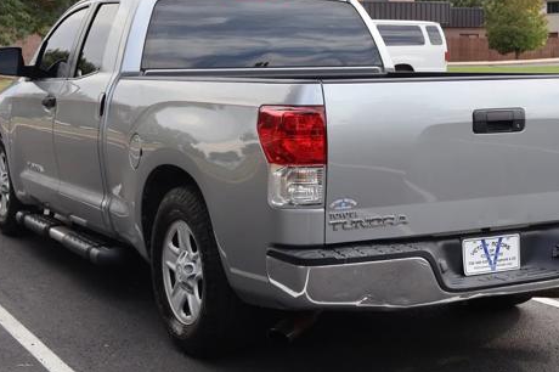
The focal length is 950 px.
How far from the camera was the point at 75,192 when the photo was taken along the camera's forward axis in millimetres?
6359

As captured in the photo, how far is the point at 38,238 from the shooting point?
325 inches

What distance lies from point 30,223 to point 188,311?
8.35 ft

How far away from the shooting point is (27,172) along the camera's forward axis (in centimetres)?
737

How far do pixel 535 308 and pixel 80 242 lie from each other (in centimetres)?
295

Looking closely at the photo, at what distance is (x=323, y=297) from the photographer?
4060 millimetres

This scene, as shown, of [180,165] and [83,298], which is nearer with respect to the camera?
[180,165]

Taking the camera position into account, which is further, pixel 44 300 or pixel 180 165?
pixel 44 300

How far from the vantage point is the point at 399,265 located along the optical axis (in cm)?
409

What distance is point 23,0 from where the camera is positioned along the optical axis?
139ft

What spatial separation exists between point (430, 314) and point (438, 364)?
96 cm

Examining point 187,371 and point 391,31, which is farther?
point 391,31

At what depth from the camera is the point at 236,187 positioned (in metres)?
4.35

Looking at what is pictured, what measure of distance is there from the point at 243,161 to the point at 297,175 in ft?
1.07

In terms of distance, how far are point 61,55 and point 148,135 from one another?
7.03ft

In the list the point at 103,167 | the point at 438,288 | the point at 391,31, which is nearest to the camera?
the point at 438,288

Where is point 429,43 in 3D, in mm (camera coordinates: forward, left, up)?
(27216, -4314, 4105)

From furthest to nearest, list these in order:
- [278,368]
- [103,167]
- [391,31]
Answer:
[391,31], [103,167], [278,368]

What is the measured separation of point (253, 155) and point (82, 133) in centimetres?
229

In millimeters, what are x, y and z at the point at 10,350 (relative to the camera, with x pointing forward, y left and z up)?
(5272, 1466, -897)

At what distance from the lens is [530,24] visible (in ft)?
214

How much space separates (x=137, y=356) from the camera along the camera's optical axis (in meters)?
5.15

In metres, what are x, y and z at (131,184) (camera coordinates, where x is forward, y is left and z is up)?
(5.45, 0.84, 0.01)
